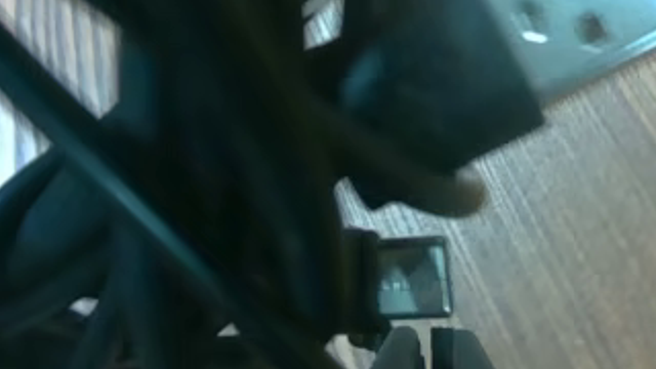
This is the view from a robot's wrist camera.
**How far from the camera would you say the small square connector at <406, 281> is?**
9.3 centimetres or so.

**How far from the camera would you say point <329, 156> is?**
7.8 centimetres or so.

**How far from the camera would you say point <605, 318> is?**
20.1 centimetres or so.

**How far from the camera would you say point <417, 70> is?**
8.3 centimetres or so.

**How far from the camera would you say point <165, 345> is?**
8.8 centimetres or so.

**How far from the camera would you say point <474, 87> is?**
8.0 centimetres or so.

